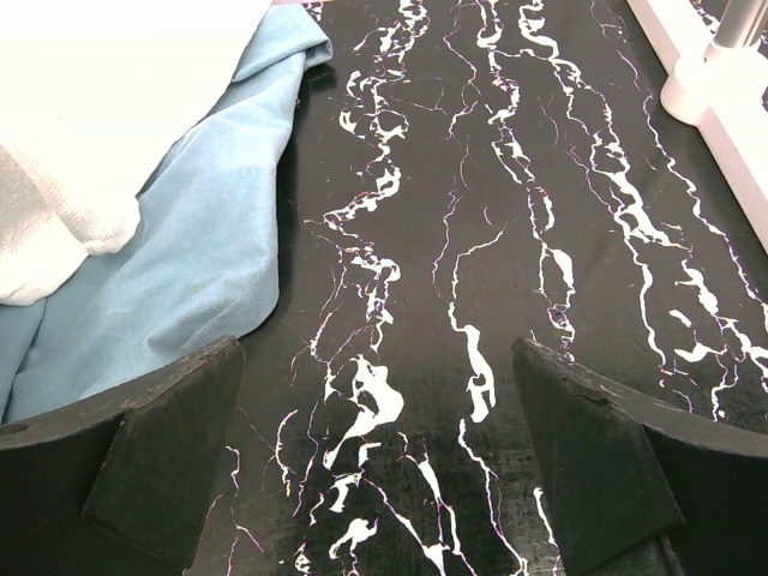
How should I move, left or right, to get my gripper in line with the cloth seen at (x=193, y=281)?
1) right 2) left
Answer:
2) left
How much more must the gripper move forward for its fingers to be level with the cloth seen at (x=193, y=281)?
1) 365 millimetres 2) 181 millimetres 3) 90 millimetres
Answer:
3) 90 millimetres
